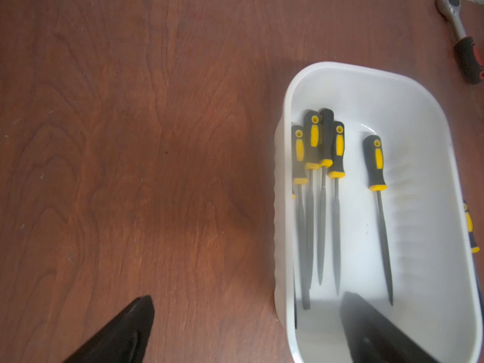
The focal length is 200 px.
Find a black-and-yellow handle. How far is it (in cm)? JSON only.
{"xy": [371, 144], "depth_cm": 24.3}
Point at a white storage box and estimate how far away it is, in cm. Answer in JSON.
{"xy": [381, 103], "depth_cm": 23.9}
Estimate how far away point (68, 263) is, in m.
0.177
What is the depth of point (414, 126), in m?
0.226
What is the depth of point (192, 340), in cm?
18.3
